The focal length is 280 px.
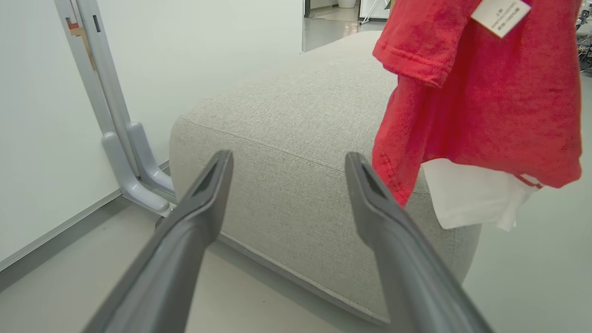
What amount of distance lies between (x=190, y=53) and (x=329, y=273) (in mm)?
742

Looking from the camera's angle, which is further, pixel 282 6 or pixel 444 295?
pixel 282 6

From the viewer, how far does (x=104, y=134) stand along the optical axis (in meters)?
0.672

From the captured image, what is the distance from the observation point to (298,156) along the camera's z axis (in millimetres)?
428

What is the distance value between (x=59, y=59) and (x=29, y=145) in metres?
0.192

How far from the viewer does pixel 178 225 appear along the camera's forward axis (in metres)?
0.077

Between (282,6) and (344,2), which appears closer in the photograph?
(282,6)

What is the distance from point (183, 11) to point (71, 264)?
72.9 centimetres

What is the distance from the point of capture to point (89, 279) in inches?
23.71

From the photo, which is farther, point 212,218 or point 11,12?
point 11,12

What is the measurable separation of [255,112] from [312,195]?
195 millimetres

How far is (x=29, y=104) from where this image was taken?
52.1 cm

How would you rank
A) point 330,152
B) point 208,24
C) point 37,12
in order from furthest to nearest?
point 208,24 > point 37,12 > point 330,152

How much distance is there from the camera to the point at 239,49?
1.014m

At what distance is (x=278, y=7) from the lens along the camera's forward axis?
1145 mm

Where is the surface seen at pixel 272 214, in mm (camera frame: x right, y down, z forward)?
(-38, 80, 463)

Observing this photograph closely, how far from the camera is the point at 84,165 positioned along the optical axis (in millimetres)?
651

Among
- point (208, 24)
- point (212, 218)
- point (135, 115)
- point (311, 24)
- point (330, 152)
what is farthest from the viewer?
point (311, 24)

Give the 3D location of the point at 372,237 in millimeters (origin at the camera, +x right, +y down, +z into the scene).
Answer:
(25, 23, 93)

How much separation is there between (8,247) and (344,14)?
4.852 m

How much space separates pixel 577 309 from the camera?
22.72 inches

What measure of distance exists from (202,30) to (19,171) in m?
0.607

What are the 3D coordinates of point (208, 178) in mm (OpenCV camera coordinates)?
(-31, 4, 97)
